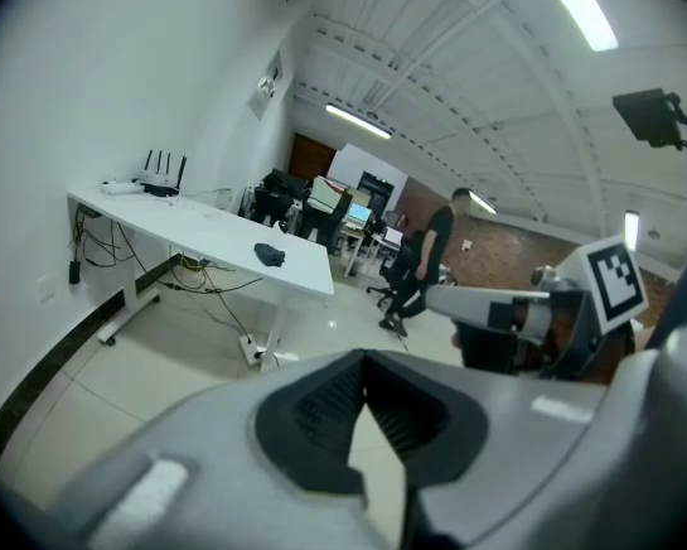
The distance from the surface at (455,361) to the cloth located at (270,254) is 2.2 metres.
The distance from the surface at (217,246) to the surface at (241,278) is 1.4 metres.
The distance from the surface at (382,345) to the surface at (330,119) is 4.1 metres.
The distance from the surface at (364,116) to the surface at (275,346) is 3.9 metres.
